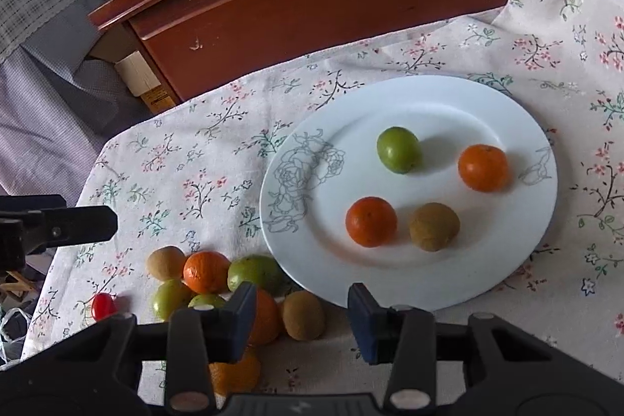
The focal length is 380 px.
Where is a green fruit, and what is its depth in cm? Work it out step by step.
Position in the image: (398, 149)
Endpoints: (385, 129), (412, 169)
Span in pixels = √((412 - 385)² + (169 - 129)²) = 48 px
Physical span ≈ 3.1 cm
Depth = focal length × physical span / span in pixels = 380 × 3.1 / 48 = 24.5 cm
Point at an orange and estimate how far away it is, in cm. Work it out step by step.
Position in the image: (369, 217)
Endpoints: (347, 232), (394, 211)
Span in pixels = √((394 - 347)² + (232 - 211)²) = 51 px
Physical span ≈ 3.0 cm
Depth = focal length × physical span / span in pixels = 380 × 3.0 / 51 = 22.4 cm
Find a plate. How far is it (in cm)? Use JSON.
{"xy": [328, 165], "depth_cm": 28.0}
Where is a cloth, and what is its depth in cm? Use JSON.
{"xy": [613, 286], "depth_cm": 14.7}
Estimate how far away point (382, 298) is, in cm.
19.1
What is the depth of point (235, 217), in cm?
28.7
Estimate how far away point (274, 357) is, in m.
0.205
